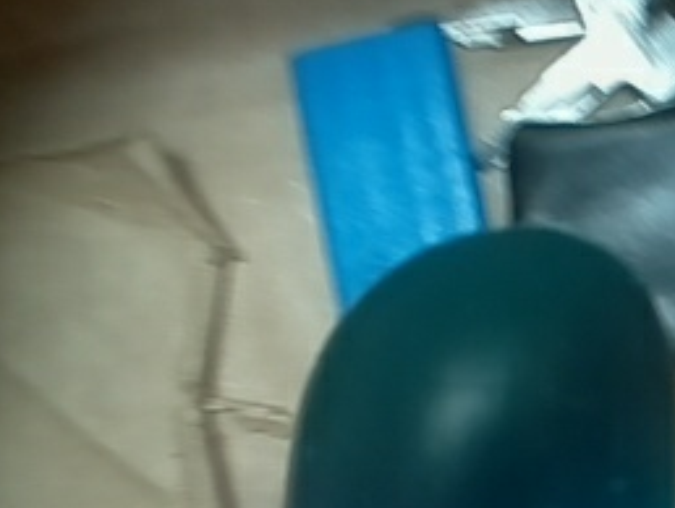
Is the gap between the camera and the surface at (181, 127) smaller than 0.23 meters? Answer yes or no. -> Yes.
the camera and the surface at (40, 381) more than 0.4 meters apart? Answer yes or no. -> No.
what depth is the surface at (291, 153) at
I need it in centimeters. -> The distance between the lens and the surface at (291, 153) is 17.5 centimeters.
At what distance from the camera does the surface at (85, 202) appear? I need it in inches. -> From the lens, the surface at (85, 202) is about 7.2 inches away.
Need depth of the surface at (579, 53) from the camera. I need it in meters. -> The surface at (579, 53) appears at a camera distance of 0.160 meters.
